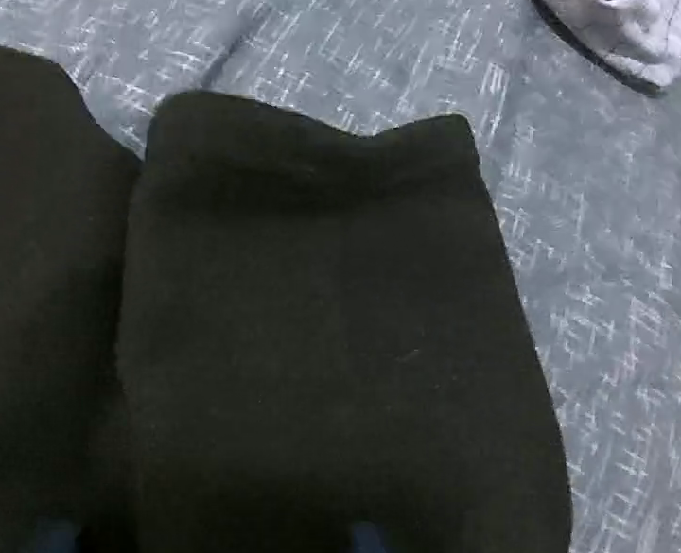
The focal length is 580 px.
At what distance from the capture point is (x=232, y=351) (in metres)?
0.12

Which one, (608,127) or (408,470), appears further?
(608,127)

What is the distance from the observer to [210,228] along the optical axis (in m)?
0.14

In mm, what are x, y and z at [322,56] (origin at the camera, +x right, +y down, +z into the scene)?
(-4, -84, 210)

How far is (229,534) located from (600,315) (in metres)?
0.17

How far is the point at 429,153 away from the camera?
0.17 meters

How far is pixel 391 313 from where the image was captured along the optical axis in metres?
0.14

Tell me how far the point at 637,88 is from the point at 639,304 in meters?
0.16

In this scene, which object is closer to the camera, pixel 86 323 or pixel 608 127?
pixel 86 323

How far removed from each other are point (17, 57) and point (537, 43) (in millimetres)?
241

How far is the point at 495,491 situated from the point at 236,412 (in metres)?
0.07

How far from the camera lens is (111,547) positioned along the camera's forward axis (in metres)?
0.10

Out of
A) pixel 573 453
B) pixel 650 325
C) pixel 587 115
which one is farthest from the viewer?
pixel 587 115

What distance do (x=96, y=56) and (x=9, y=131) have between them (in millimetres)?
59

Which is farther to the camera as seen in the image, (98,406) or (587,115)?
(587,115)

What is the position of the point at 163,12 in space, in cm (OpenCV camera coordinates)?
(-6.0, -10.1, 19.4)

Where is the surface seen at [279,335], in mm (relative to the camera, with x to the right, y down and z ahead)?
(-14, 13, 129)

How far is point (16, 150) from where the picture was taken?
130mm

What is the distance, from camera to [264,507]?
0.362ft

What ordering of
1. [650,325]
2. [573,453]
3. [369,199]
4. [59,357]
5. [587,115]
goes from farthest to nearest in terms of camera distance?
1. [587,115]
2. [650,325]
3. [573,453]
4. [369,199]
5. [59,357]

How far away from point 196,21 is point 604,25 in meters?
0.21

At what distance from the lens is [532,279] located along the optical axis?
7.93 inches

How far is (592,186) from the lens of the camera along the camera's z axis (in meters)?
0.24
